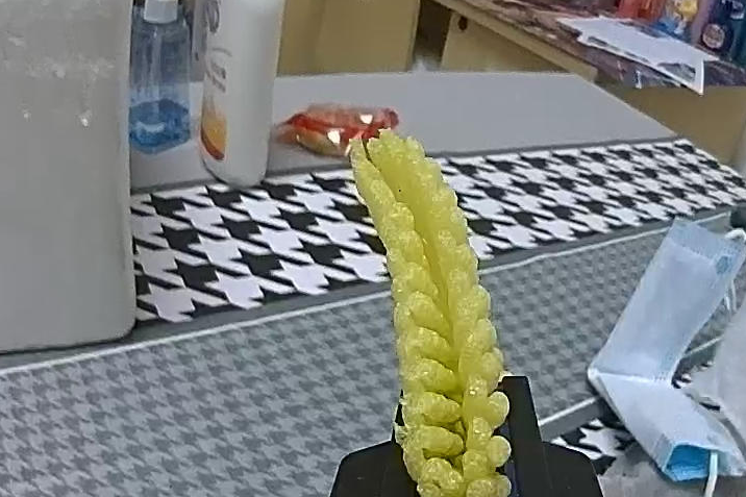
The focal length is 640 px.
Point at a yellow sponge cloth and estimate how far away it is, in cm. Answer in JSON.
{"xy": [443, 329], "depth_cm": 9.4}
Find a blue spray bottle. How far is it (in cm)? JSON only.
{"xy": [162, 69], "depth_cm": 37.2}
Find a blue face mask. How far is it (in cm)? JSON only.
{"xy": [667, 329], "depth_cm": 29.8}
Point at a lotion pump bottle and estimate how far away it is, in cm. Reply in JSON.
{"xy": [245, 48], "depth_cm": 33.4}
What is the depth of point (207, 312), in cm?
28.5
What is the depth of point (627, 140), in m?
0.608
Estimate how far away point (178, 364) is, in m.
0.253
